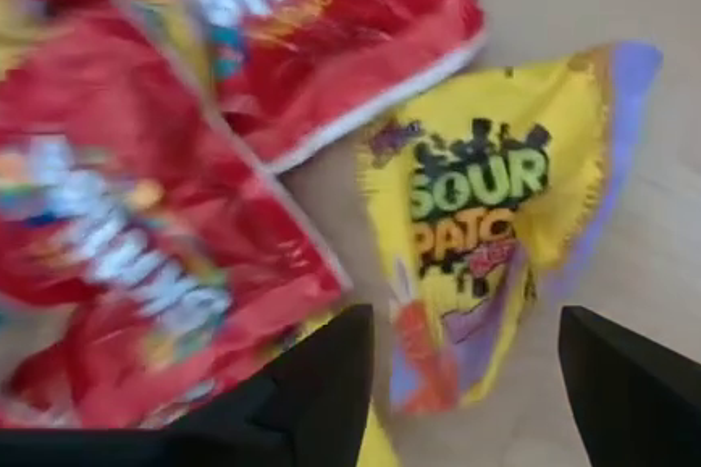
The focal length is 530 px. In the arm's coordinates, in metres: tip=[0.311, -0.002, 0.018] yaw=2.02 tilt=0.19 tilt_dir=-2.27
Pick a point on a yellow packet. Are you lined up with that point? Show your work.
Yellow packet: pixel (491, 236)
Going straight down, the gripper lands at: (472, 303)
Offset right in the image ~ 0.004 m
Offset up in the image ~ 0.016 m
Image right, in the arm's axes = (cos(yaw), sin(yaw)) = (cos(2.02), sin(2.02)) = (-0.434, 0.901)
Image up, in the arm's axes = (-sin(yaw), cos(yaw)) = (-0.901, -0.434)
Move = offset right * image right + offset up * image up = 0.004 * (-0.434, 0.901) + 0.016 * (-0.901, -0.434) = (-0.016, -0.003) m
Goal = tip + move = (0.311, -0.002) + (-0.016, -0.003) = (0.295, -0.005) m
Length of the move = sqrt((-0.016)**2 + (-0.003)**2) = 0.016 m
Lined up (within 0.02 m)? 0.016 < 0.02, so yes
